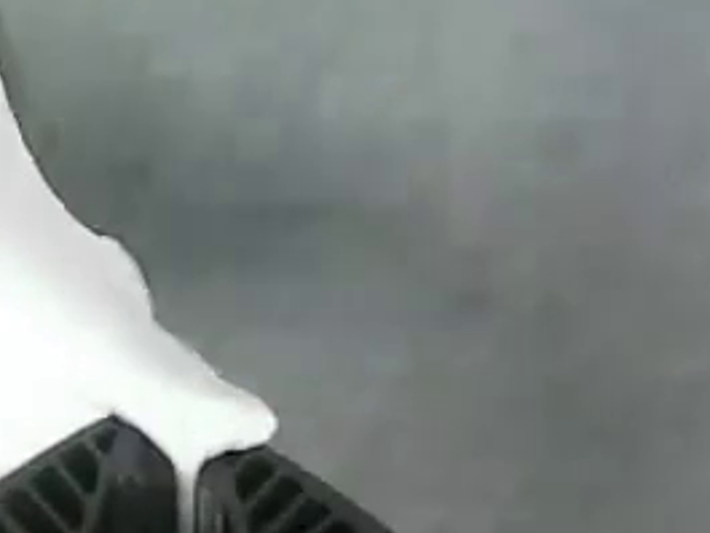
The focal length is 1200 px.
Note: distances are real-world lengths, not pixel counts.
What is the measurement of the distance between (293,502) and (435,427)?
0.25m

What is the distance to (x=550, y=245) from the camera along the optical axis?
386mm

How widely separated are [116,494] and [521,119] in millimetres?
292

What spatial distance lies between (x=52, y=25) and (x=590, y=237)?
0.590 ft

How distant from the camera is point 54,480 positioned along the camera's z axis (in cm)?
11.7

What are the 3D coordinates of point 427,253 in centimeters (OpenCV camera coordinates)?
(2.2, -0.4, 37.3)

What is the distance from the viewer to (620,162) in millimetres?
399

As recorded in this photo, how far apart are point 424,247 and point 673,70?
110 mm

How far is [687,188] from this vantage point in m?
0.41

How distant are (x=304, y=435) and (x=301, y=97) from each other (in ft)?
0.34

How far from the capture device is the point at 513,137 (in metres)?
0.39

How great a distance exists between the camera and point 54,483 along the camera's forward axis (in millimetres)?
117

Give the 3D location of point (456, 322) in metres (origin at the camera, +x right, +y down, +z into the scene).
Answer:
(0.031, 0.017, 0.372)

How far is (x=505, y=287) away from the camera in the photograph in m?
0.38

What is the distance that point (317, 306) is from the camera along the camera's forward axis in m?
0.36

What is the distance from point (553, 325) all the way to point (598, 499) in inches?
2.14

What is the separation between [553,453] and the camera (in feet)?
1.23

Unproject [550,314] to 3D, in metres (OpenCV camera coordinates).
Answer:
(0.061, 0.015, 0.382)
